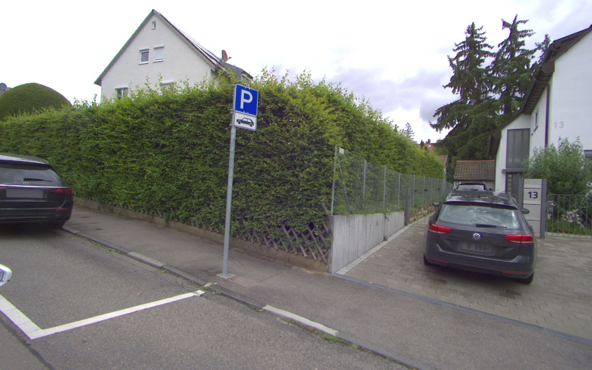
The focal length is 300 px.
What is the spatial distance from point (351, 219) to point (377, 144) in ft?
15.3

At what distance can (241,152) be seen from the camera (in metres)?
7.32

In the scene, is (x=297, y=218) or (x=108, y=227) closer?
(x=297, y=218)

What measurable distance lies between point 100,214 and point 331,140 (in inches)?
297

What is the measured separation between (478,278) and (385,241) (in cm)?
279

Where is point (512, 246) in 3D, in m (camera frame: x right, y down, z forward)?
(3.40, 0.81, 4.81)

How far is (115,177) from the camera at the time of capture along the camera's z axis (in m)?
8.82

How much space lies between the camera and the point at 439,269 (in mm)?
5868

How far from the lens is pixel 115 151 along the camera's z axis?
8.55m

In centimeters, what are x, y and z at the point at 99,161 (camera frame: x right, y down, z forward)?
(-609, -93, 935)

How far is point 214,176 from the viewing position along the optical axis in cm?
680

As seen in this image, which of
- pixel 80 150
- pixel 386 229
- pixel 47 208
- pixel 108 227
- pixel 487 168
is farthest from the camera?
pixel 487 168

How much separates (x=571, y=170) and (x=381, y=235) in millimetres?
7162

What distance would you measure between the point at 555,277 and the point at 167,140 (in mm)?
8759

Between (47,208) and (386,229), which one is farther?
(386,229)

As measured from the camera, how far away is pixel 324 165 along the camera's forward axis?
217 inches

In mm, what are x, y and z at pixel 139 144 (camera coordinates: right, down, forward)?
(-4174, -1240, 8029)

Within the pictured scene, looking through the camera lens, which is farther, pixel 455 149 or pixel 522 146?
pixel 455 149

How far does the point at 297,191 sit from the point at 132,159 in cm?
521

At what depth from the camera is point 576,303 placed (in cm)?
478

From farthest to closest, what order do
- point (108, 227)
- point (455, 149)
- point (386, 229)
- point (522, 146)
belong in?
1. point (455, 149)
2. point (522, 146)
3. point (386, 229)
4. point (108, 227)

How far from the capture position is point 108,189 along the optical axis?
916 cm

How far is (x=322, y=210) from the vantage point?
546 centimetres
